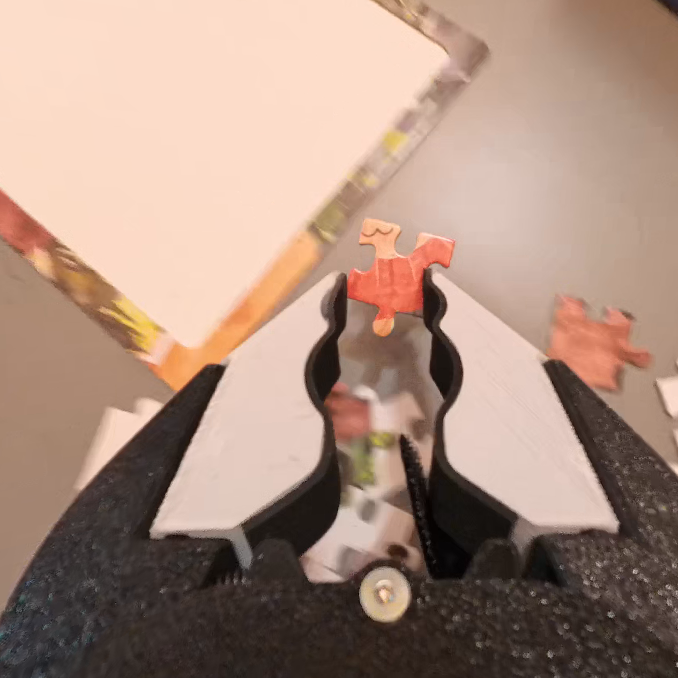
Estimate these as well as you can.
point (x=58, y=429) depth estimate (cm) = 20.0
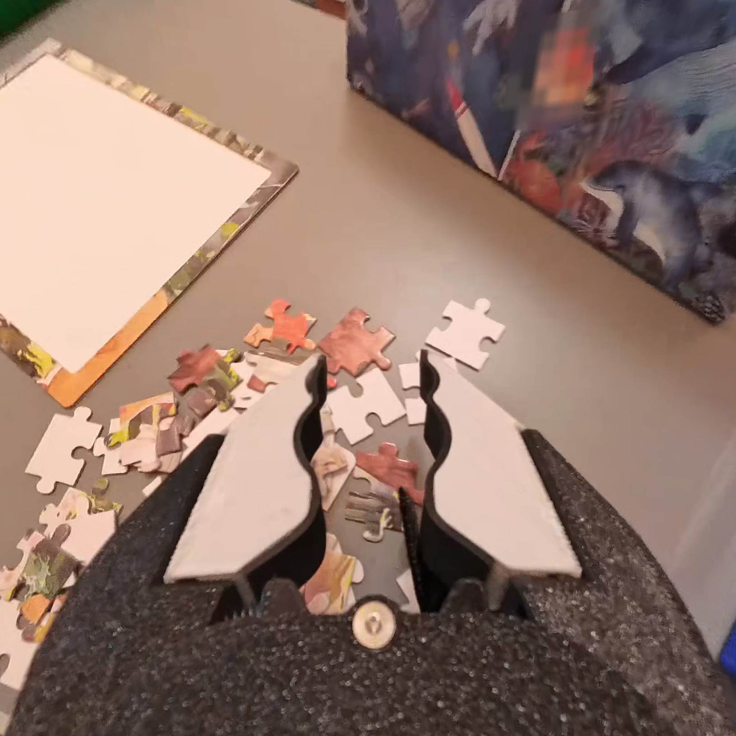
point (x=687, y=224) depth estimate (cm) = 18.1
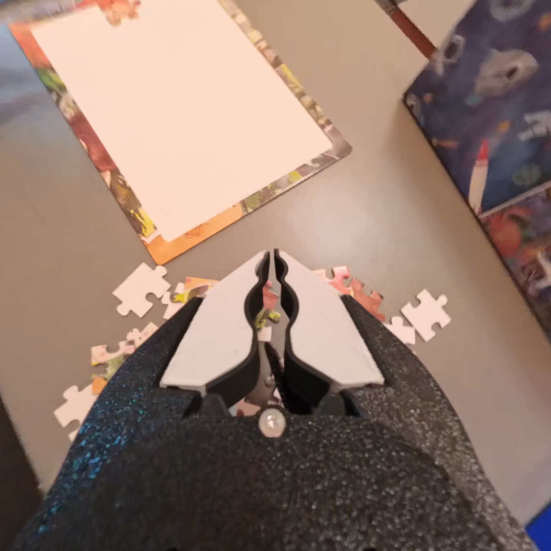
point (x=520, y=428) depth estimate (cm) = 19.1
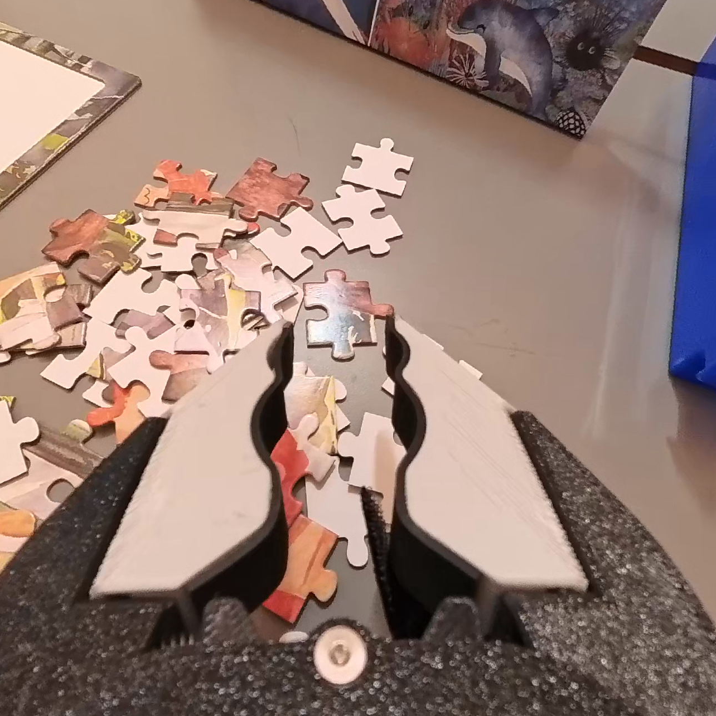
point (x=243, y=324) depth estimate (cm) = 19.6
